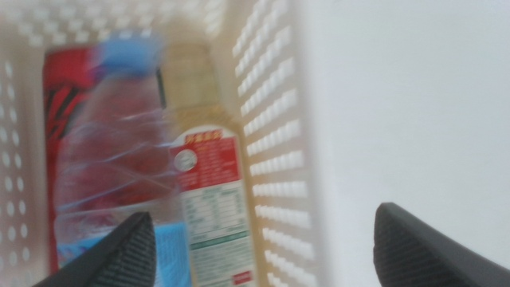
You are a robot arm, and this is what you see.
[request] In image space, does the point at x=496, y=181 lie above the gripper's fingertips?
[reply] yes
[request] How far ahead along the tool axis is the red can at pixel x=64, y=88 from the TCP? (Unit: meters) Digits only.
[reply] 0.123
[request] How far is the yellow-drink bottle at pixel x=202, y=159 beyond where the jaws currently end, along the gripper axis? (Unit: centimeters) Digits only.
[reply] 10.5
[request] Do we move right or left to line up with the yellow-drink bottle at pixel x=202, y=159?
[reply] left
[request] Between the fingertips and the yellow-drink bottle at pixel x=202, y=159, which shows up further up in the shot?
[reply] the yellow-drink bottle at pixel x=202, y=159
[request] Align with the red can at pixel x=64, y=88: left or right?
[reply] left
